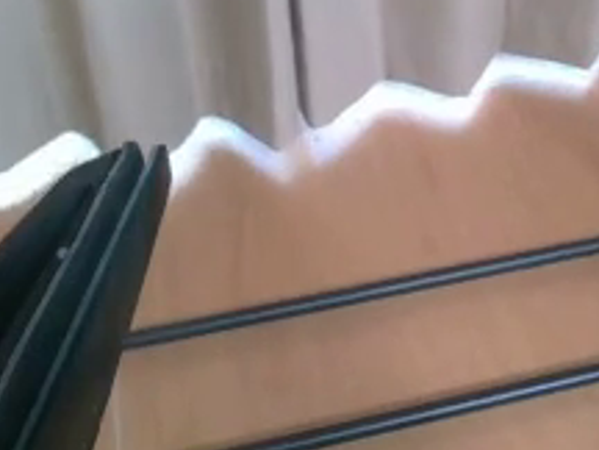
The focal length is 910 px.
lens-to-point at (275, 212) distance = 1.15 m
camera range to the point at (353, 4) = 1.12 m
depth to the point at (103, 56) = 1.06 m
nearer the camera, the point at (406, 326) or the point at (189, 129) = the point at (406, 326)
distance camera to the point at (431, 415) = 0.92 m
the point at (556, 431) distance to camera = 0.90 m
